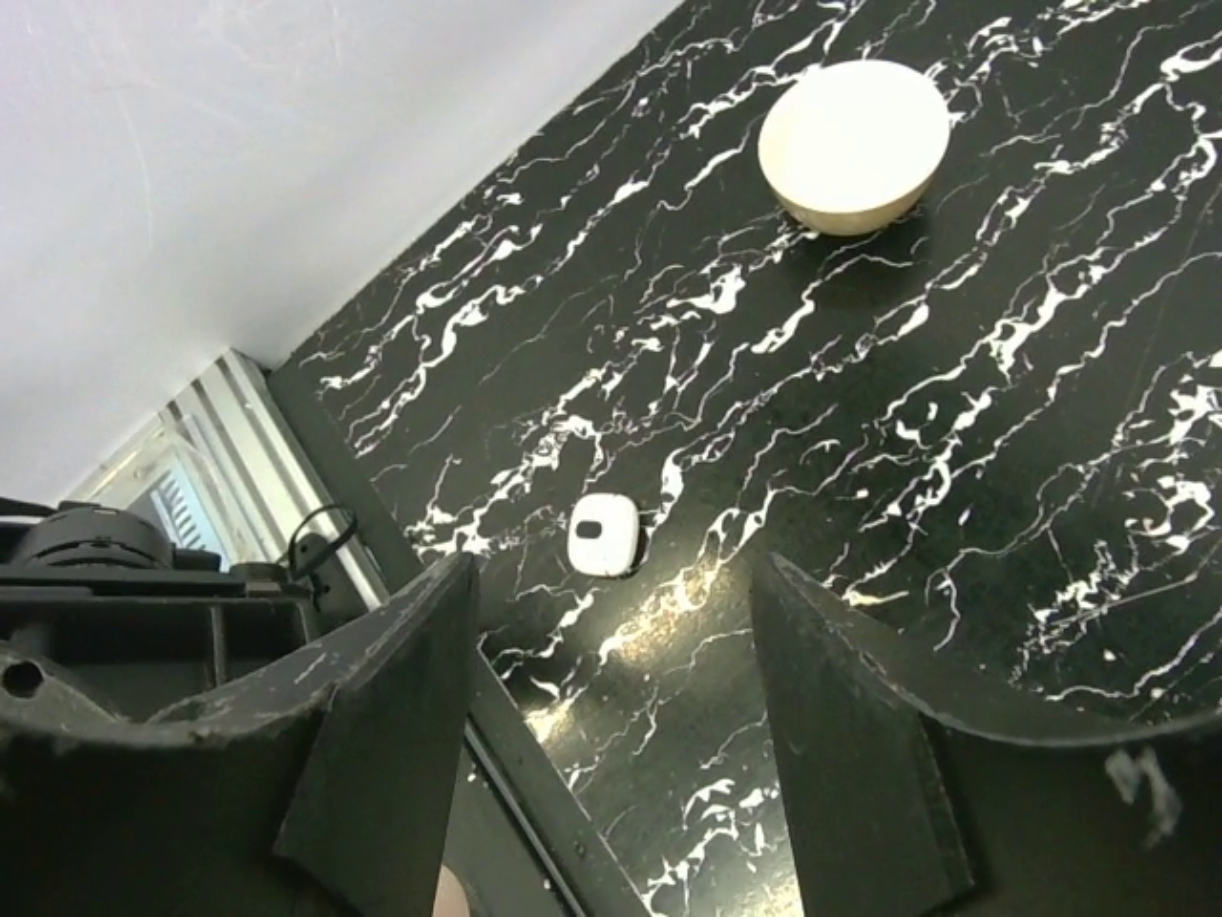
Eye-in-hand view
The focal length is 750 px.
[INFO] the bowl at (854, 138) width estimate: 11.9 centimetres
